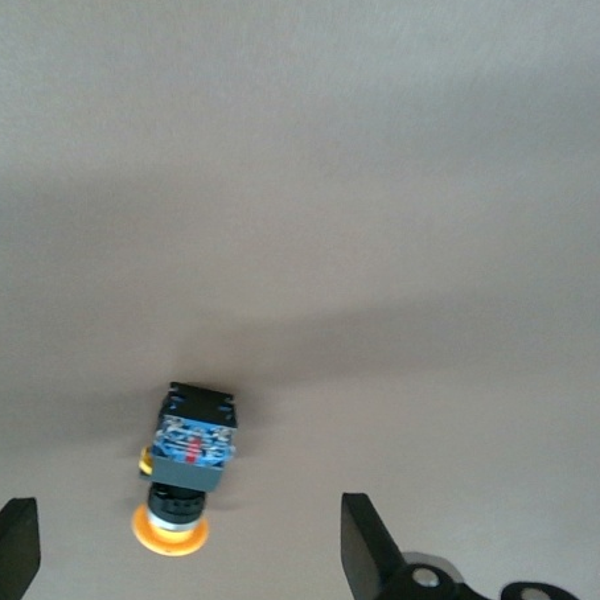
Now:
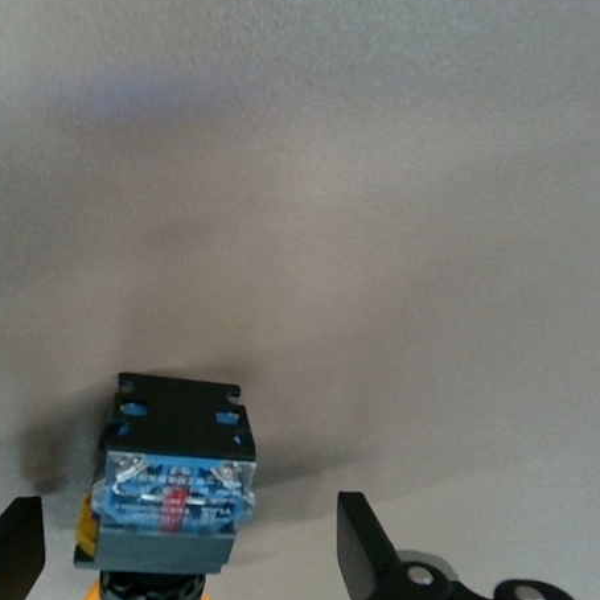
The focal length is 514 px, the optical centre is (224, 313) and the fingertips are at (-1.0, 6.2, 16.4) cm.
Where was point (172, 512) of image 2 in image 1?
[192, 451]
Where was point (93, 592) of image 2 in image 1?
[144, 499]
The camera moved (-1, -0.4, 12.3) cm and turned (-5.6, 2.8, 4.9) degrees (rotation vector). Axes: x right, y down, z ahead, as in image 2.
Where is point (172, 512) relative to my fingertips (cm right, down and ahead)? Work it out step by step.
Same point in image 1: (192, 451)
Lens distortion: small
Corrected for the turn = (192, 451) rotated by (5.6, -2.8, -4.9) degrees = (177, 402)
Disparity in y = 402 − 512 = -110 px
Pixels from centre = 402 − 313 = 89 px
Depth = (focal length × move down − pixels from centre × move ahead) / disparity = (514 × (-0.4) − 89 × 12.3) / (-110) = (-205.6 − 1094.7) / (-110) = -1300.3 / (-110) = 11.8 cm
Right of the camera = (x − centre x) × depth / focal length = (172 − 224) × 11.8 / 514 = -1.2 cm
Down from the camera = (y − centre y) × depth / focal length = (512 − 313) × 11.8 / 514 = 4.6 cm
From the fingertips = (right, down, depth) − fingertips = (-1.2, 4.6, 11.8) − (-1.0, 6.2, 16.4) = (-0.2, -1.6, -4.6) cm
Is that point where the fingertips would close? no
